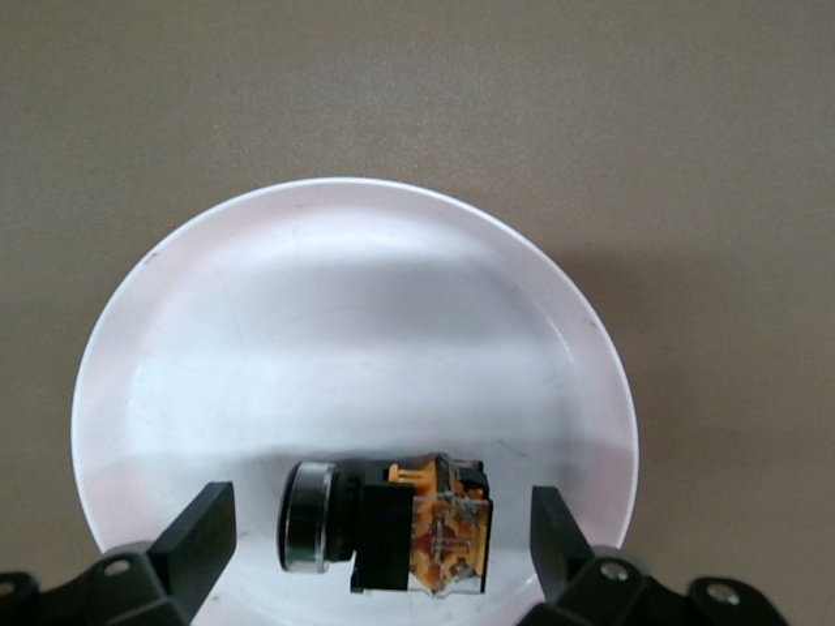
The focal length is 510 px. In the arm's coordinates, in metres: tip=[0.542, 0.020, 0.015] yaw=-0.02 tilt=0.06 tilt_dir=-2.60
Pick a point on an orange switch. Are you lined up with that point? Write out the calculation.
Orange switch: at (392, 528)
Going straight down, the gripper lands at: (387, 498)
Error right in the image ~ 0.002 m
Error up in the image ~ -0.005 m
Image right, in the arm's axes = (cos(yaw), sin(yaw)) = (cos(-0.02), sin(-0.02)) = (1.000, -0.020)
Image up, in the arm's axes = (-sin(yaw), cos(yaw)) = (0.020, 1.000)
Move = error right * image right + error up * image up = 0.002 * (1.000, -0.020) + (-0.005) * (0.020, 1.000) = (0.002, -0.005) m
Target = tip + move = (0.542, 0.020) + (0.002, -0.005) = (0.544, 0.015) m
Distance to move = sqrt(0.002**2 + (-0.005)**2) = 0.005 m
Lined up (within 0.02 m)? 0.005 < 0.02, so yes
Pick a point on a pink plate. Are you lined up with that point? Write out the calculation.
Pink plate: at (354, 327)
Going straight down, the gripper lands at: (387, 498)
Error right in the image ~ -0.012 m
Error up in the image ~ 0.054 m
Image right, in the arm's axes = (cos(yaw), sin(yaw)) = (cos(-0.02), sin(-0.02)) = (1.000, -0.020)
Image up, in the arm's axes = (-sin(yaw), cos(yaw)) = (0.020, 1.000)
Move = error right * image right + error up * image up = -0.012 * (1.000, -0.020) + 0.054 * (0.020, 1.000) = (-0.011, 0.054) m
Target = tip + move = (0.542, 0.020) + (-0.011, 0.054) = (0.531, 0.074) m
Distance to move = sqrt((-0.011)**2 + 0.054**2) = 0.055 m
Lined up (within 0.02 m)? 0.055 >= 0.02, so no
